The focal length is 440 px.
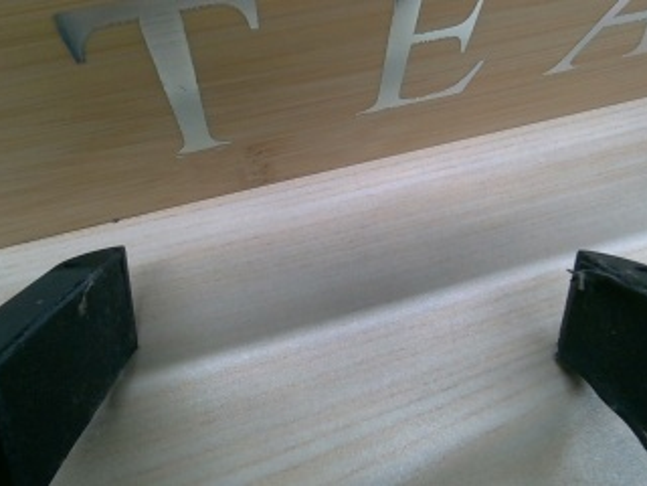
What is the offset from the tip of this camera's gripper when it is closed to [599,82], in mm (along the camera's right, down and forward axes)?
(67, -50, 4)

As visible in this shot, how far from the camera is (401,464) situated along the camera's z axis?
0.270 feet

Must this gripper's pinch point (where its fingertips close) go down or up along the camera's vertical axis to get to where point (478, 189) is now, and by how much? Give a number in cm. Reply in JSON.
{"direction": "up", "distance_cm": 2.1}

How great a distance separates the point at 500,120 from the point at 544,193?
0.074 feet

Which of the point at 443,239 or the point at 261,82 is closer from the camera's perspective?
the point at 261,82

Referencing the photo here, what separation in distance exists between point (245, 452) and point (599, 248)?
0.305 feet

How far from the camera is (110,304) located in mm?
73

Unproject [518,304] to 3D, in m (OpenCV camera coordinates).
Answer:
(0.043, 0.014, 0.099)

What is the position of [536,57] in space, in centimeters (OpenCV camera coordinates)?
(4.9, -4.3, 10.3)

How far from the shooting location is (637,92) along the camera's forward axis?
127mm

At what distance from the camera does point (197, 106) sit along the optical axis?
8.5 centimetres

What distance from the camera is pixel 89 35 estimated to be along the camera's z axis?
68 millimetres

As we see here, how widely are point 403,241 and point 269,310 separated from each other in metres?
0.04

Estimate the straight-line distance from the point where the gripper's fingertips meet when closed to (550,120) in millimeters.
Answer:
74

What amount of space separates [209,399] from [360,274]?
4.2 centimetres

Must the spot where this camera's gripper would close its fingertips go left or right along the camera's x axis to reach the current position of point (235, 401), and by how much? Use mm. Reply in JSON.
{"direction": "left", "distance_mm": 23}

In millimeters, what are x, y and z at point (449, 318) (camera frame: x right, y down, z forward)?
(28, 17, 97)

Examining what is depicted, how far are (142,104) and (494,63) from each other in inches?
3.01

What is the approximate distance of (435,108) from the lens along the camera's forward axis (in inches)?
4.22

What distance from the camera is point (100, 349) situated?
0.231 ft

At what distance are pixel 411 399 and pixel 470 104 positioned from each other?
0.234ft

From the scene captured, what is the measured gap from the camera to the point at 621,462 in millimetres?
77

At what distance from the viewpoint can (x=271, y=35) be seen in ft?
0.26

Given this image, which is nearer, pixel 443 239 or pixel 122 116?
pixel 122 116

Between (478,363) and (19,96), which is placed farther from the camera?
(478,363)
